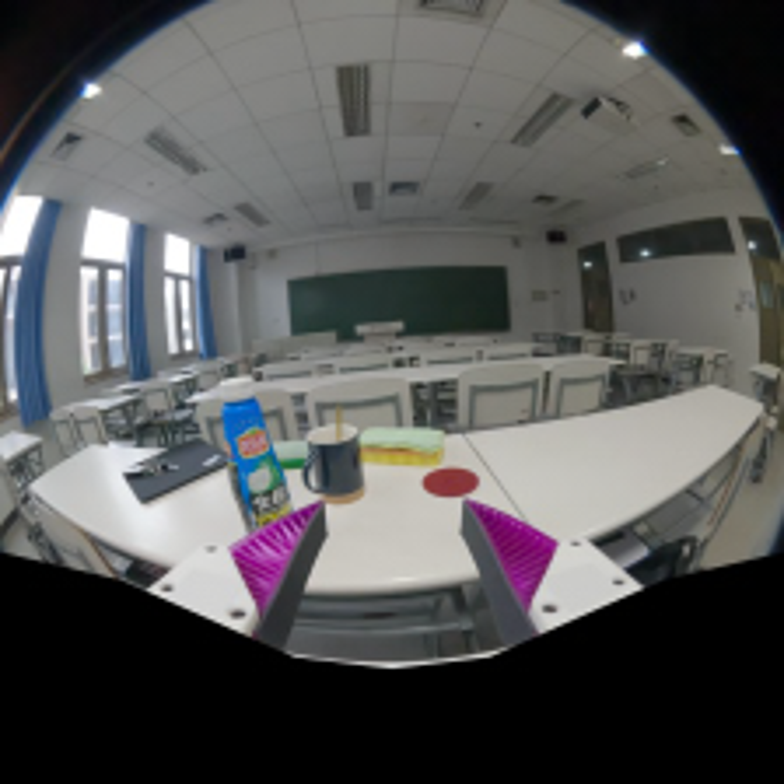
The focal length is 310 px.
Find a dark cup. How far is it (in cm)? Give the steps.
Pixel: (337, 460)
Edges: (306, 462), (362, 462)
Size in pixels = 362 - 306 = 56 px
True size ≈ 7.8 cm
Depth = focal length * true size / size in pixels = 310 * 7.8 / 56 = 43.2 cm
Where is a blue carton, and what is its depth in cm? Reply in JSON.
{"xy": [250, 453], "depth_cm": 27.1}
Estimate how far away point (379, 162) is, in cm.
306.2
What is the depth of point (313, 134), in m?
2.217
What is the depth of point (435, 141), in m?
2.602
